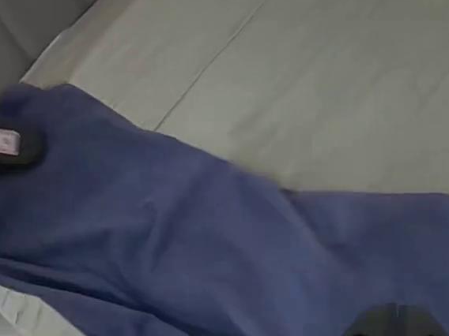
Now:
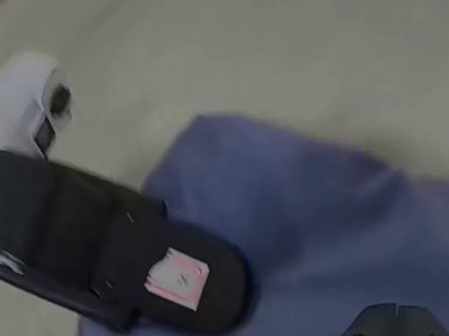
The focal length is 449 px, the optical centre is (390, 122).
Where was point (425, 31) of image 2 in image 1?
out of view
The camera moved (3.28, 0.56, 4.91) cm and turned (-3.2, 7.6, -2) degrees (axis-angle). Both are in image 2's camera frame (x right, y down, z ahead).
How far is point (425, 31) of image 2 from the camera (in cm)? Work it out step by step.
In image 1: out of view, so can't triangulate
Depth by eye: about 28.3 cm
